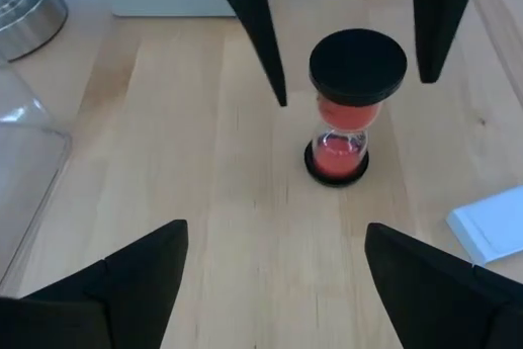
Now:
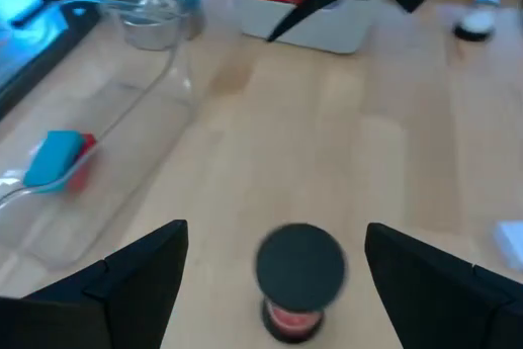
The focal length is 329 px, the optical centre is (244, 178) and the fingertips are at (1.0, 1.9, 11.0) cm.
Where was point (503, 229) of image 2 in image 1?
[459, 215]
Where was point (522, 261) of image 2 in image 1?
[484, 253]
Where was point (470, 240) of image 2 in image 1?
[421, 231]
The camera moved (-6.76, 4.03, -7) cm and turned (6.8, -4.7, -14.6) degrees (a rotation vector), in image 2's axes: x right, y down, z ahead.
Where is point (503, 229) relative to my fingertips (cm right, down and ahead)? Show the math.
Match in image 1: (459, 215)
Lens distortion: small
Corrected for the turn = (459, 215) rotated by (-6.8, 4.7, 14.6) degrees = (484, 321)
Parallax in y = 321 − 229 = 92 px
Pixels from centre = 321 − 178 = 143 px
Depth = (focal length × move down − pixels from centre × move ahead) / parallax = (329 × 4.03 − 143 × (-7)) / 92 = (1325.87 − (-1001)) / 92 = 2326.87 / 92 = 25.3 cm
Right of the camera ≈ 20.2 cm
Down from the camera ≈ 4.0 cm
From the fingertips = (right, down, depth) − fingertips = (20.2, 4.0, 25.3) − (1.0, 1.9, 11.0) = (19.2, 2.1, 14.3) cm
Would closing now pinch that exact spot? no
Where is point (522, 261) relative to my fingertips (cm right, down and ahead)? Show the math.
Match in image 1: (484, 253)
Lens distortion: small
Corrected for the turn = (484, 253) rotated by (-6.8, 4.7, 14.6) degrees = (505, 371)
Parallax in y = 371 − 261 = 110 px
Pixels from centre = 371 − 178 = 193 px
Depth = (focal length × move down − pixels from centre × move ahead) / parallax = (329 × 4.03 − 193 × (-7)) / 110 = (1325.87 − (-1351)) / 110 = 2676.87 / 110 = 24.3 cm
Right of the camera ≈ 20.8 cm
Down from the camera ≈ 6.3 cm
From the fingertips = (right, down, depth) − fingertips = (20.8, 6.3, 24.3) − (1.0, 1.9, 11.0) = (19.8, 4.4, 13.3) cm
Would closing now pinch that exact spot? no
